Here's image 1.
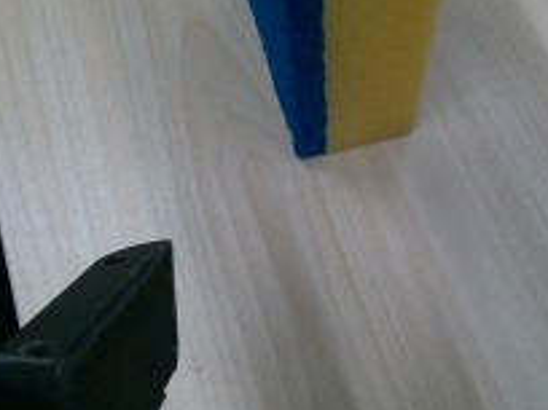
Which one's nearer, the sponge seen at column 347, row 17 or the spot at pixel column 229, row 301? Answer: sponge seen at column 347, row 17
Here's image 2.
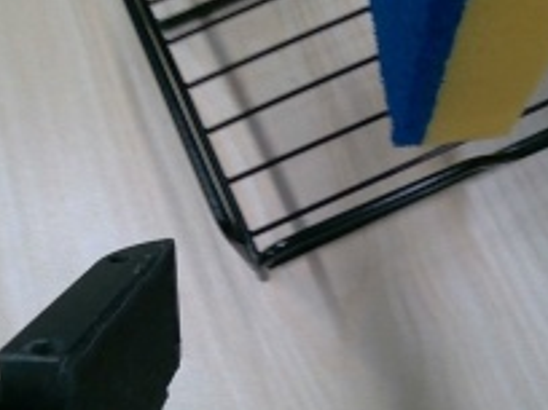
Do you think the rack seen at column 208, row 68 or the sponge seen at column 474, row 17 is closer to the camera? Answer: sponge
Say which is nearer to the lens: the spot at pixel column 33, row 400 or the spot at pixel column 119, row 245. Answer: spot at pixel column 33, row 400
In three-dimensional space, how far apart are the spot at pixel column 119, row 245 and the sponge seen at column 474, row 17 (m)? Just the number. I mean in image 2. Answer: 0.142
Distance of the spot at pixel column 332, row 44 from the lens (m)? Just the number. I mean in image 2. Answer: 0.222
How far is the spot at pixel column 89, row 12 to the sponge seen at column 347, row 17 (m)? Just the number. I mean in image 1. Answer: 0.109
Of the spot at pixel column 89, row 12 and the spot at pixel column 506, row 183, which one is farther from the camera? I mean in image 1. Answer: spot at pixel column 89, row 12
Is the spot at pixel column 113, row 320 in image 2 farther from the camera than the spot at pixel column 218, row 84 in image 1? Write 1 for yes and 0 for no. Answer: 0
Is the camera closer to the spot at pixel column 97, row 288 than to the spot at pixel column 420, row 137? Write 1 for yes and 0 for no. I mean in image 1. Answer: 1
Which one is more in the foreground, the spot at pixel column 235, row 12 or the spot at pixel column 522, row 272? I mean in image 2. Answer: spot at pixel column 522, row 272
